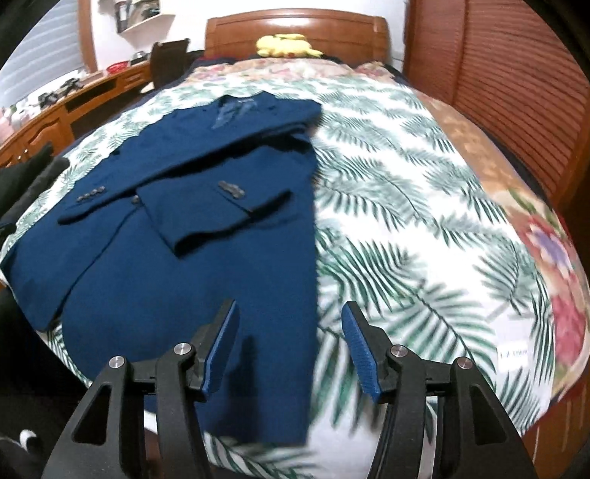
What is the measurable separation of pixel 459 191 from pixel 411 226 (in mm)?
125

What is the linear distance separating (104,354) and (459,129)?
68.7 centimetres

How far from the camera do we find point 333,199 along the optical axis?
0.898 feet

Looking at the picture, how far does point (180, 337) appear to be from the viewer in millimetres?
138

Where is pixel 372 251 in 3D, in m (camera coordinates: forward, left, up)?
(0.204, -0.070, -0.011)

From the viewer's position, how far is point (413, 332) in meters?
0.143

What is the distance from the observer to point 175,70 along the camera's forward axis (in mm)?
1167

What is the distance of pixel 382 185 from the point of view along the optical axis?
0.298m

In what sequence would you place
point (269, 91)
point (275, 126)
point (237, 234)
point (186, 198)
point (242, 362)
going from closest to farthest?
point (242, 362), point (237, 234), point (186, 198), point (275, 126), point (269, 91)

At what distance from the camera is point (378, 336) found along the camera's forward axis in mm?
85

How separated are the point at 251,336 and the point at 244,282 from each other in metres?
0.044

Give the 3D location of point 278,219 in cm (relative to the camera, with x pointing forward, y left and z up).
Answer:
(22.1, 1.6, 1.9)

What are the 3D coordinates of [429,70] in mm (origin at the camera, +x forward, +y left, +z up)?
(862, -733, 920)

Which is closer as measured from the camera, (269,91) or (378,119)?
(378,119)

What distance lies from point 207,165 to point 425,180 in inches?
12.73

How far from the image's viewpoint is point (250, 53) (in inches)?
54.68

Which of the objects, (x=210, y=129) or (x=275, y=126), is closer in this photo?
(x=275, y=126)

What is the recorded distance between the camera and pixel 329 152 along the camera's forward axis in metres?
0.360

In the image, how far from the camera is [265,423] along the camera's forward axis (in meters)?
0.100

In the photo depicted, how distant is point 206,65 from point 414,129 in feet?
5.419

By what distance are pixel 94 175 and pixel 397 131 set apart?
0.627m

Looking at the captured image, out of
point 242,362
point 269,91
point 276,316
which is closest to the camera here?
point 242,362
